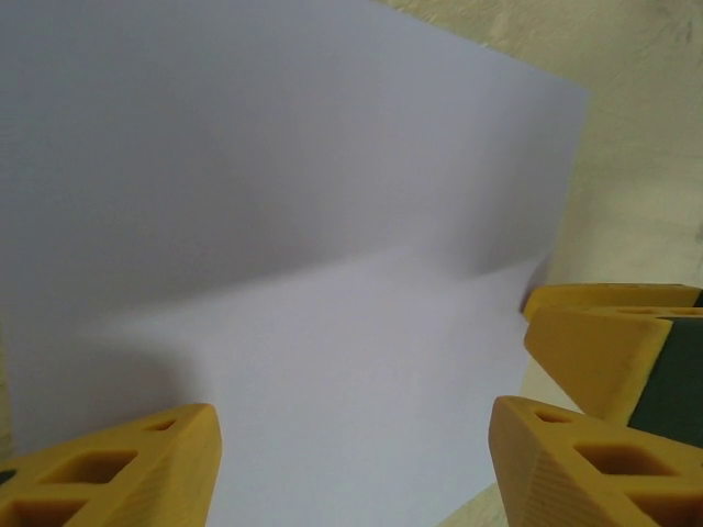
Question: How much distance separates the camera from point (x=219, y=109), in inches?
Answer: 3.4 inches.

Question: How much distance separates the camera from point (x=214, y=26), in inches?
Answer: 3.2 inches.

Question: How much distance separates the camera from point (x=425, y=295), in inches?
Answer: 5.7 inches.

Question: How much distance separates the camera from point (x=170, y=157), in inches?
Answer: 3.2 inches.

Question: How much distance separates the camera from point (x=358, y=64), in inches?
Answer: 4.1 inches.

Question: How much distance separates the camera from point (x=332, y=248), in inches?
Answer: 4.5 inches.

